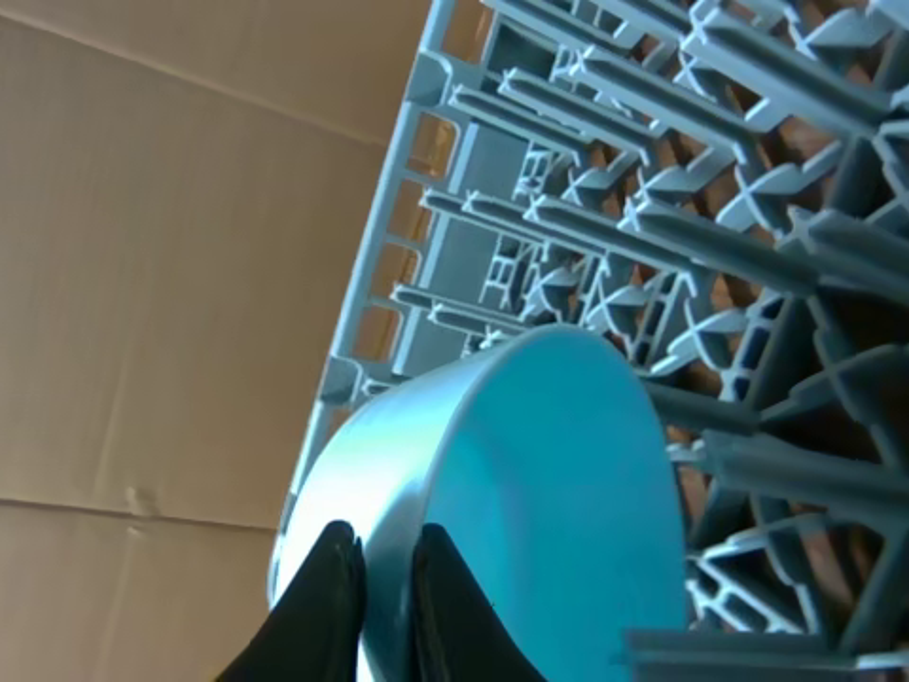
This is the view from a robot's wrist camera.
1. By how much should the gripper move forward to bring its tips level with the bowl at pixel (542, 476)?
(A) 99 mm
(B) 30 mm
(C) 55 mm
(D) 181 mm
(C)
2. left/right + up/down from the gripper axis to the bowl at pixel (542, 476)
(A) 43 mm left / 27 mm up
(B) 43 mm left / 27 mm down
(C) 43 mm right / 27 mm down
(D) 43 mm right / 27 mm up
(C)
